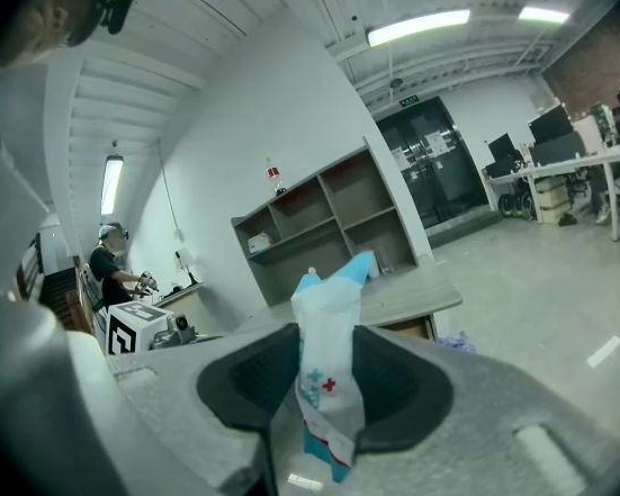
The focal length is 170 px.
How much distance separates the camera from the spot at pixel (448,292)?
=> 37.6 centimeters, roughly.
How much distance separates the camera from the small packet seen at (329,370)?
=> 9.1 centimeters, roughly.
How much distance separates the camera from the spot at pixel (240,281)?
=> 126.3 centimeters, roughly.
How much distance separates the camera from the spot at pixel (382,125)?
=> 272.6 centimeters, roughly.
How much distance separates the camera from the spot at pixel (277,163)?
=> 92.3 centimeters, roughly.
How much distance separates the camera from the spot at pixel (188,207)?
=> 140.1 centimeters, roughly.
